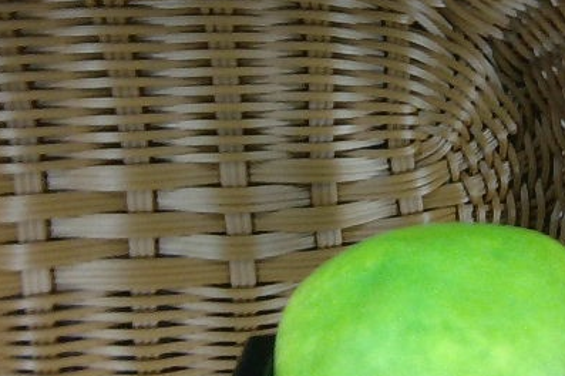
lateral and vertical TCP move to the apple located at <443, 343> (metres; count right and up as positive)	0.001, 0.015
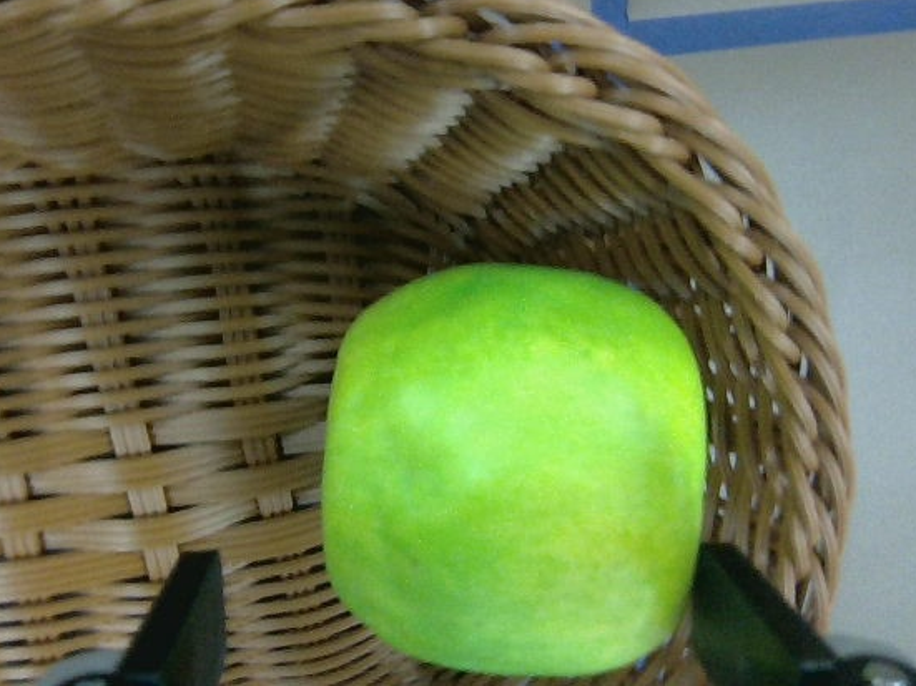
lateral and vertical TCP move to the green apple located at <516, 469> (metres; count right and up as positive)	0.010, 0.028
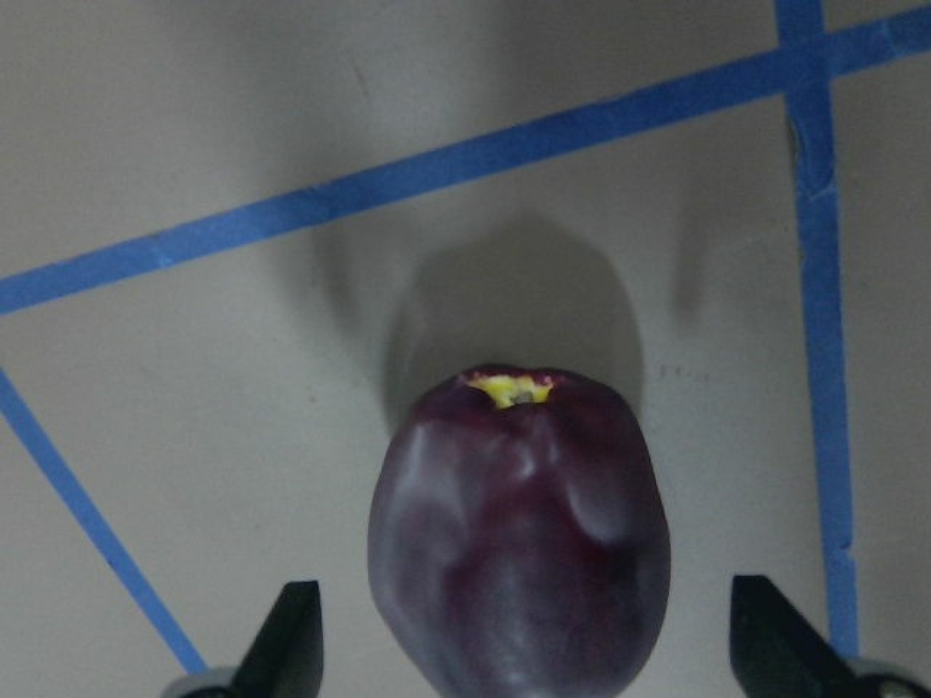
lateral and vertical TCP move to the dark purple apple located at <518, 531> (metres; count right and up as positive)	-0.002, 0.020
